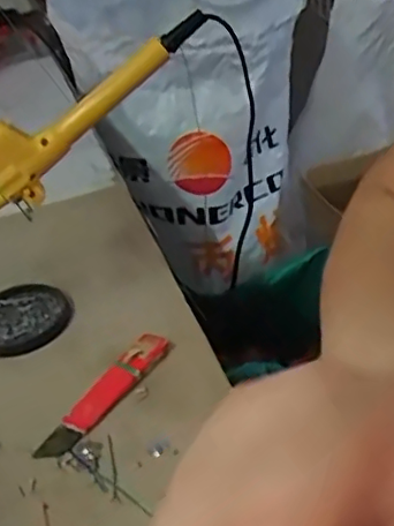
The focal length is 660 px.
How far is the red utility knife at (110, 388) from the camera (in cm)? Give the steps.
Edge pixels: (40, 458), (162, 336)
Physical span across the view ≈ 10.7 cm
Span in pixels = sqrt((162 - 40)^2 + (458 - 336)^2) = 173 px
Distance = focal length * physical span / span in pixels = 660 * 10.7 / 173 = 40.8 cm
